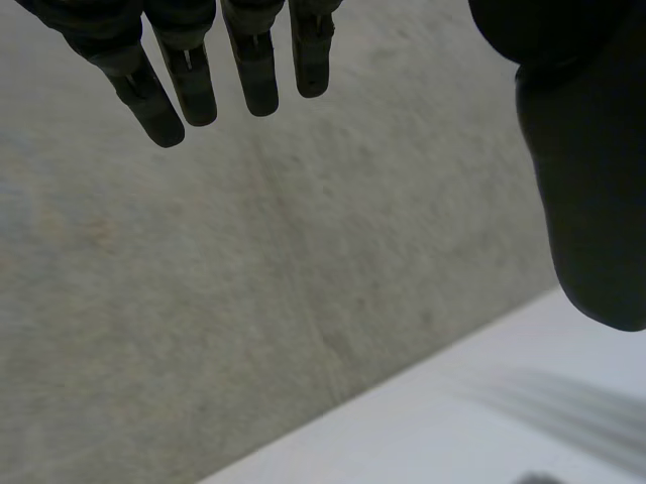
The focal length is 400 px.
the spot at (x=305, y=151) depth from viewpoint: 68.0 cm
the spot at (x=225, y=292) camera distance: 62.6 cm
farther object (the spot at (x=444, y=116) | the spot at (x=531, y=429)): The spot at (x=444, y=116)
distance from camera to the spot at (x=311, y=270): 67.3 cm
the spot at (x=378, y=53) distance from lens: 73.3 cm
